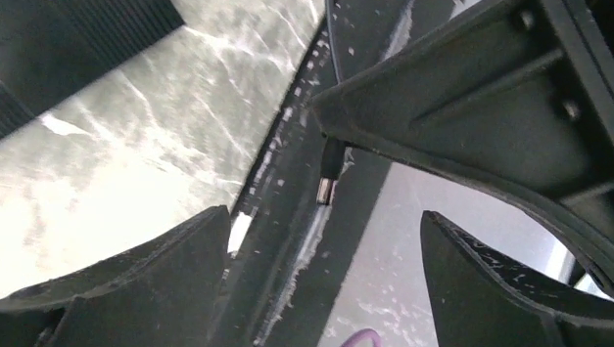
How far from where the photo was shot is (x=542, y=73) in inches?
4.64

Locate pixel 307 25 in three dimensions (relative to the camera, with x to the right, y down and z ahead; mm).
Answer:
(0, -108, 309)

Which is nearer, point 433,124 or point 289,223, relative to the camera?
point 433,124

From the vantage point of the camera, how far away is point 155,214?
273 mm

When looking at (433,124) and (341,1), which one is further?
(341,1)

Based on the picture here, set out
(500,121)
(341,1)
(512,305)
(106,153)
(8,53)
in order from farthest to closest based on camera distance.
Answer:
(341,1) → (106,153) → (8,53) → (500,121) → (512,305)

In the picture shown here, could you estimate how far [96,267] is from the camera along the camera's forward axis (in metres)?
0.096

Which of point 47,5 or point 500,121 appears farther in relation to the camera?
point 47,5

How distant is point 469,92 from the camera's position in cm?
12.7

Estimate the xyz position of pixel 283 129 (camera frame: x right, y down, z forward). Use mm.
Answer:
(-17, -32, 312)

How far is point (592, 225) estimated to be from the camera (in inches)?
4.36

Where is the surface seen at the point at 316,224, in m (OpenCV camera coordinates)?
(0.008, 0.040, 0.339)

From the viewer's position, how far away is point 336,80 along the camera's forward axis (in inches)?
12.97

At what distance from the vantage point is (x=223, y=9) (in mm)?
274

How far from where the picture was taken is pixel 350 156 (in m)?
0.344

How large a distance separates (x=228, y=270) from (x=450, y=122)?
220mm

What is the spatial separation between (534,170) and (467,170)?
1.9 cm

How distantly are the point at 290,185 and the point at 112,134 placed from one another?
12.6 centimetres

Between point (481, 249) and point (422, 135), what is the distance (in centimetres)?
4.7

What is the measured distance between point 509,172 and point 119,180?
0.218 metres

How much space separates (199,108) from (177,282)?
18.7 cm

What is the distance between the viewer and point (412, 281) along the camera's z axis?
419 mm

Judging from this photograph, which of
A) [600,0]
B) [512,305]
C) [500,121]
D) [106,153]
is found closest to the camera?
[512,305]
